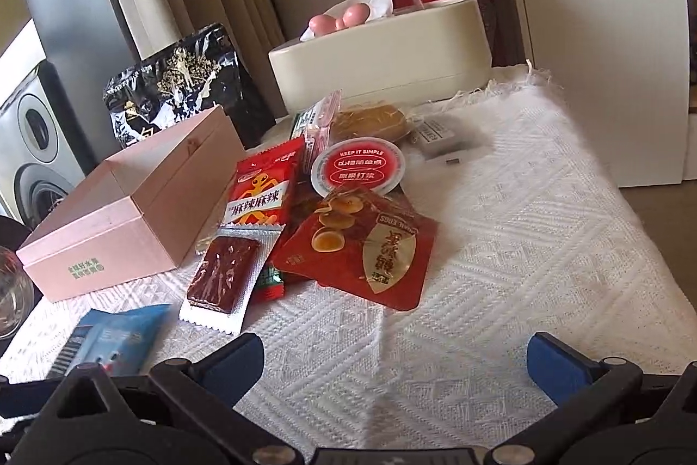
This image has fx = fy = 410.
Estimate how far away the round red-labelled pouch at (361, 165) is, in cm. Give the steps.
Physical size ≈ 6.1 cm
Endpoints: (312, 168), (404, 164)
Size in pixels = sqrt((404 - 312)^2 + (168 - 164)^2) = 92 px
Distance from the camera = focal length * physical size / size in pixels = 410 * 6.1 / 92 = 27.2 cm
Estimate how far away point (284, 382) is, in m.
0.171
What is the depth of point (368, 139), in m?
0.275
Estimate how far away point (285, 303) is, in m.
0.215
